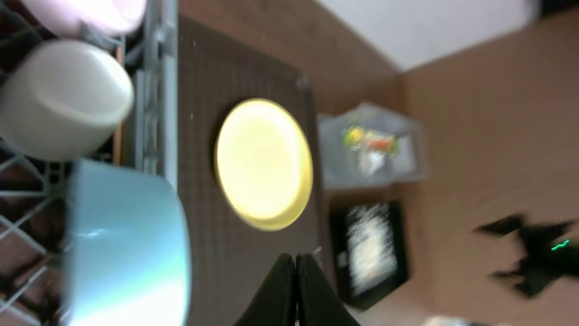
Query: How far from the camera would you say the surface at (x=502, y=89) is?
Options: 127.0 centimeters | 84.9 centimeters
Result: 84.9 centimeters
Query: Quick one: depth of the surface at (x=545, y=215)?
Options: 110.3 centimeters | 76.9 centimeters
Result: 76.9 centimeters
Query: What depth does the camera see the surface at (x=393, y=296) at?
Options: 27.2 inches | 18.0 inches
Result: 27.2 inches
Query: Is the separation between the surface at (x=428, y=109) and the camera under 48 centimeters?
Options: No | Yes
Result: No
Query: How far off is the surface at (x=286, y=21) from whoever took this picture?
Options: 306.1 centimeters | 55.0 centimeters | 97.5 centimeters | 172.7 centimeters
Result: 55.0 centimeters
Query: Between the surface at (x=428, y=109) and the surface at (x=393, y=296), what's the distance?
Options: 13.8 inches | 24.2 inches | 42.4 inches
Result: 24.2 inches
